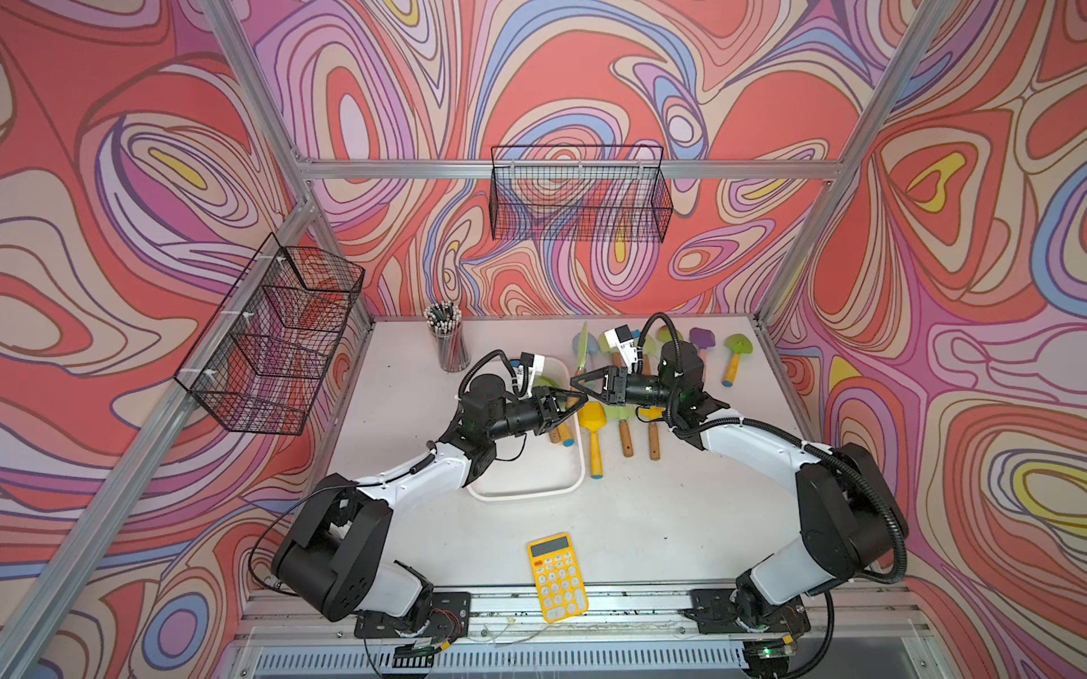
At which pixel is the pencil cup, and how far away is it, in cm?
(444, 317), 97.2 cm
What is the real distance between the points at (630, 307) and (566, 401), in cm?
57.8
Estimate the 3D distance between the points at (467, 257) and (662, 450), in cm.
69.7
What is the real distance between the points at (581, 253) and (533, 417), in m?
0.560
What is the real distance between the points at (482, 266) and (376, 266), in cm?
28.4
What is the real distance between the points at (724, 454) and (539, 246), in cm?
70.4
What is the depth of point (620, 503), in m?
0.887
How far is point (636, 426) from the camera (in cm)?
99.7
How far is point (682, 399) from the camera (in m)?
0.681
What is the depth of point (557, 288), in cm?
119.6
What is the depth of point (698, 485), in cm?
91.0
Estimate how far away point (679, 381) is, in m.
0.656
